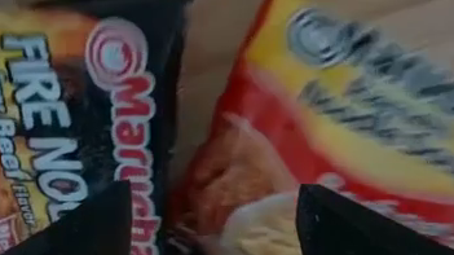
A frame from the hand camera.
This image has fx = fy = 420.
[request] In the camera image, which side of the yellow-red packet at (374, 153), left or right, is the one farther from the gripper? Format: JSON
[reply] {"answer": "right"}
[request] Were the dark packet at (45, 140) moved across to the gripper's other side, would it appear right of the gripper in the image? Format: JSON
[reply] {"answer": "yes"}
[request] An instruction says 'move ___ from the dark packet at (45, 140) to reach the yellow-red packet at (374, 153)' in the camera's view. Which word would make it wrong, left or right? Format: JSON
[reply] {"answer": "left"}
